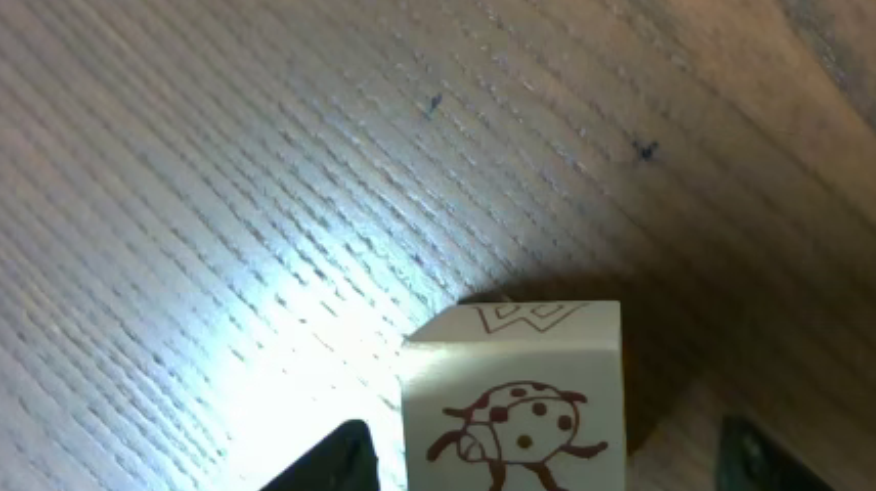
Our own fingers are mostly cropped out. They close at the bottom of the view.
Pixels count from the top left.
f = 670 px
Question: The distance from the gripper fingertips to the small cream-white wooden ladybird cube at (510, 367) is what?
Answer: 1.7 centimetres

